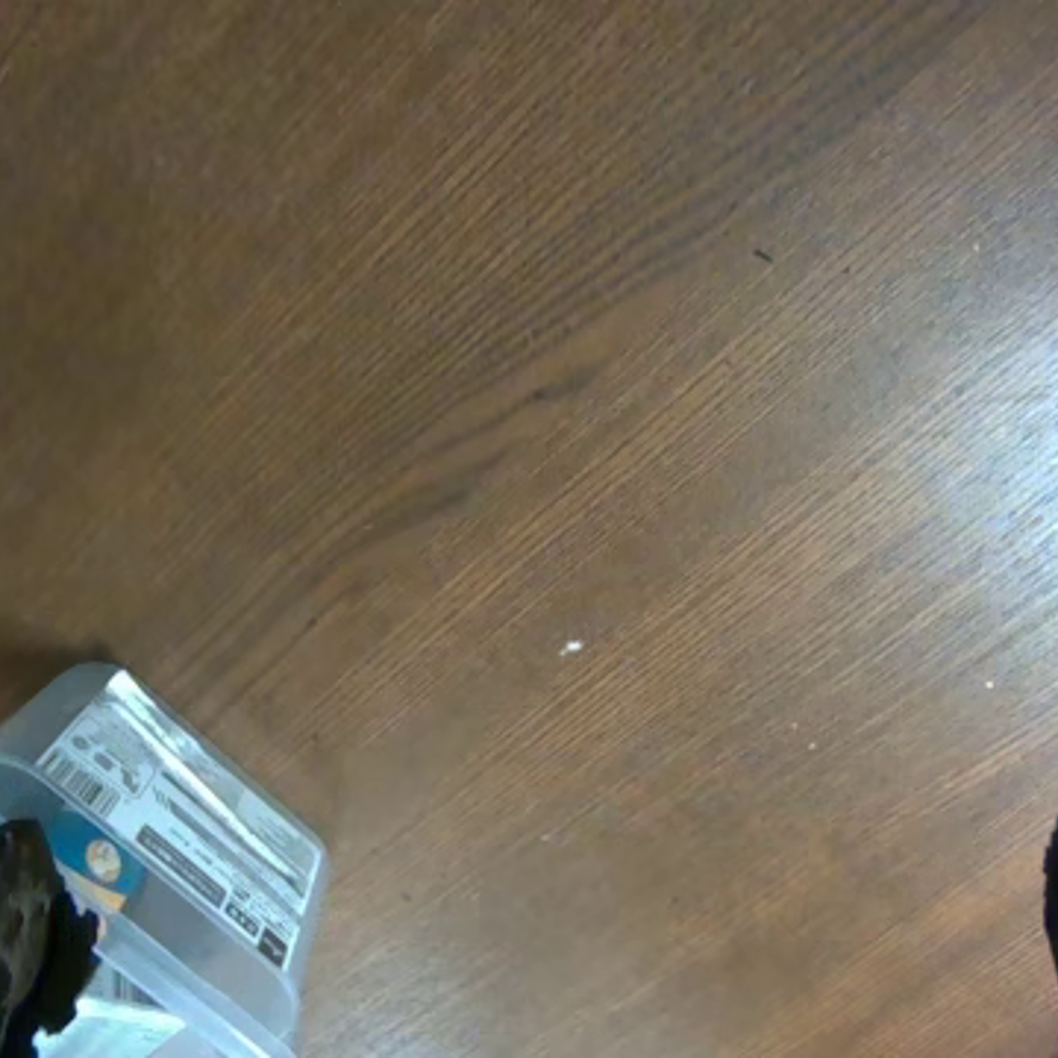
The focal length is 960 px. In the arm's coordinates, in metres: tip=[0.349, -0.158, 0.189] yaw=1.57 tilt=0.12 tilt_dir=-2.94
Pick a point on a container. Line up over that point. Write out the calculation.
Container: at (195, 865)
Where the gripper would land: (539, 441)
Error right in the picture ≈ -0.095 m
Error up in the picture ≈ -0.111 m
Picture right, in the arm's axes = (cos(yaw), sin(yaw)) = (cos(1.57), sin(1.57)) = (0.001, 1.000)
Picture up, in the arm's axes = (-sin(yaw), cos(yaw)) = (-1.000, 0.001)
Move = error right · picture right + error up · picture up = -0.095 · (0.001, 1.000) + (-0.111) · (-1.000, 0.001) = (0.111, -0.095) m
Goal = tip + move = (0.349, -0.158) + (0.111, -0.095) = (0.460, -0.253) m
Length of the move = √(0.111² + (-0.095)²) = 0.146 m
Lined up to begin with (within 0.02 m)? 0.146 ≥ 0.02, so no
